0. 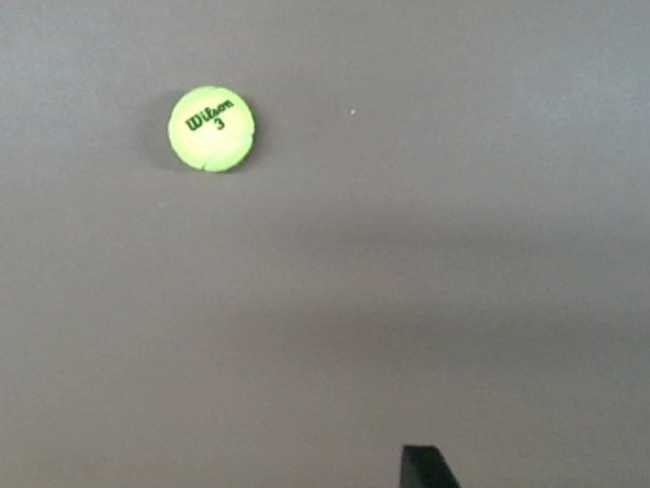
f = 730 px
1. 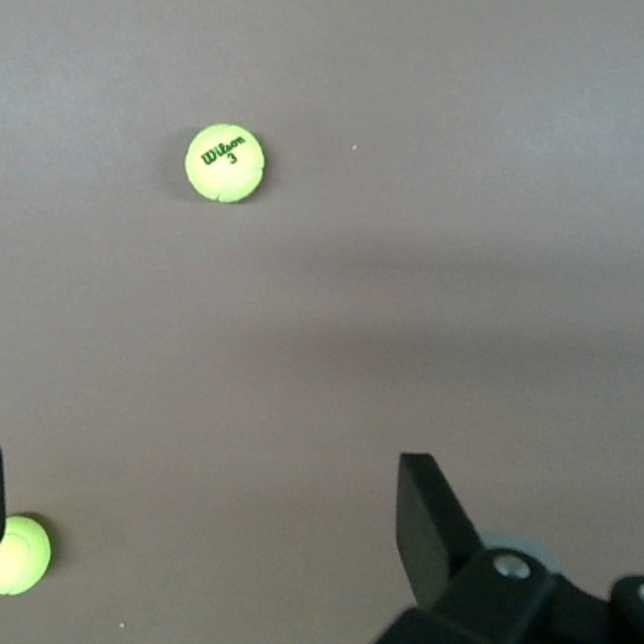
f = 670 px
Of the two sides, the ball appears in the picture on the left.
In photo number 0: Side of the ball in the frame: left.
